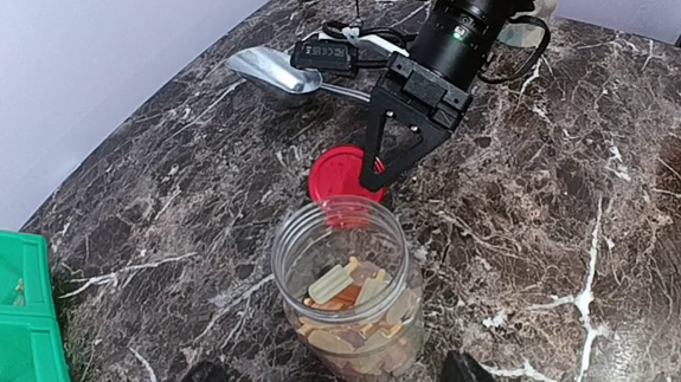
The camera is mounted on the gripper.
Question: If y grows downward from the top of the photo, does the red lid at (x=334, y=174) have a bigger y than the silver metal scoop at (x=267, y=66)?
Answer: yes

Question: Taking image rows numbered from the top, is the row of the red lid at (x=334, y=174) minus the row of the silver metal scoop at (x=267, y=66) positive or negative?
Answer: positive

